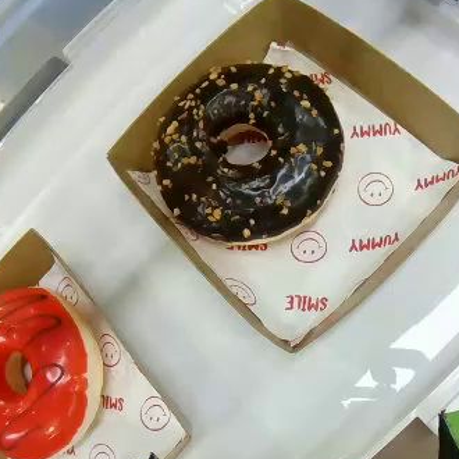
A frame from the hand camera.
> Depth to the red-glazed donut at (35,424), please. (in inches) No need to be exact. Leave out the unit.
9
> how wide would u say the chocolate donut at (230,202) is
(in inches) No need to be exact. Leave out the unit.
4
